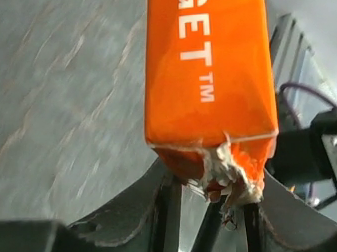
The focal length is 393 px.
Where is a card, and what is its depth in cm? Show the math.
Location: (207, 13)
Endpoints: (146, 36), (267, 36)
Span in pixels = 267 - 146 = 121 px
Actual span ≈ 2.4 cm
Depth = focal length * actual span / span in pixels = 393 * 2.4 / 121 = 7.8 cm
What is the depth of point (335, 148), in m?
0.374
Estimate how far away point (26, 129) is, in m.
0.234
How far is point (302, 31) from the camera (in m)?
0.689
